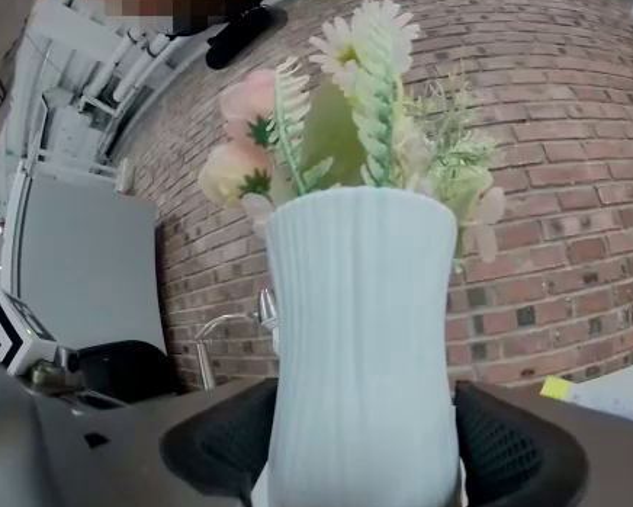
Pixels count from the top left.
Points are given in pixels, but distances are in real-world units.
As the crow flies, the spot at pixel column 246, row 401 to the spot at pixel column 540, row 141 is sixty-five centimetres.
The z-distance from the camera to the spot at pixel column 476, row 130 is thirty-nine centimetres.
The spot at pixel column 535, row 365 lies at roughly twenty-eight centimetres from the camera.
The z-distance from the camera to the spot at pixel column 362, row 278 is six centimetres.
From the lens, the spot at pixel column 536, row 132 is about thirty-two centimetres away.
